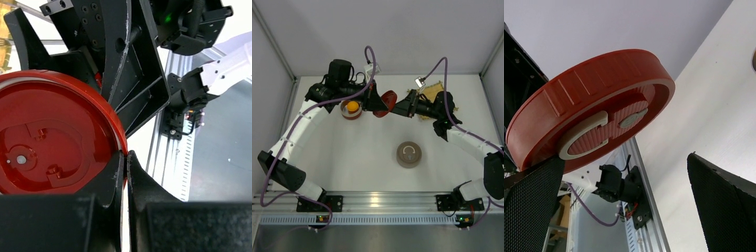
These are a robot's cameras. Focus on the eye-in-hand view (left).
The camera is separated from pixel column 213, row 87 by 49.3 centimetres.
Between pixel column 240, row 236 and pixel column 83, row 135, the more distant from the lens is pixel column 83, row 135.
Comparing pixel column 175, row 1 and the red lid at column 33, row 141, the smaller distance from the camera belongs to the red lid at column 33, row 141.
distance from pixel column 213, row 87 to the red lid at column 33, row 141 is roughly 43.3 centimetres
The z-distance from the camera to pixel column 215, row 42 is 29.1 centimetres.
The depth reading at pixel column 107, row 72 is 15.0 centimetres.
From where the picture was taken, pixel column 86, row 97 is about 13.1 centimetres away.
